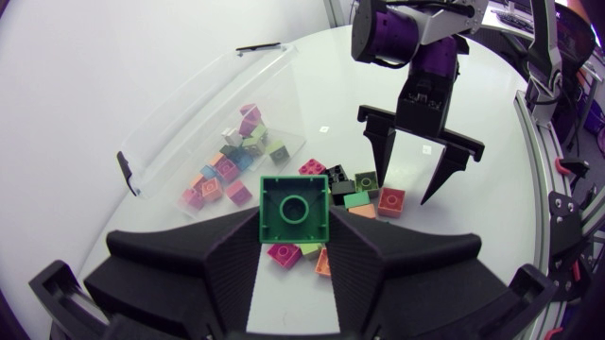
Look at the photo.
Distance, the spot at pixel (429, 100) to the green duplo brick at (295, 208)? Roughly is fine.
About 16 cm, straight-line.
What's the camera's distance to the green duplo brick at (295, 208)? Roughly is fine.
I'd say 10 cm.
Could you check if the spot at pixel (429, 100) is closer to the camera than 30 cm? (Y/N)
Y
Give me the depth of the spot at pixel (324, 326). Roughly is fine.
Looks like 19 cm.
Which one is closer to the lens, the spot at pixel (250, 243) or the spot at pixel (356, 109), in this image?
the spot at pixel (250, 243)
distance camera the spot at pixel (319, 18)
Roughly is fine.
112 cm, roughly.
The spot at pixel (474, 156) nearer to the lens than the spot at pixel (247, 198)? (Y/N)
Y
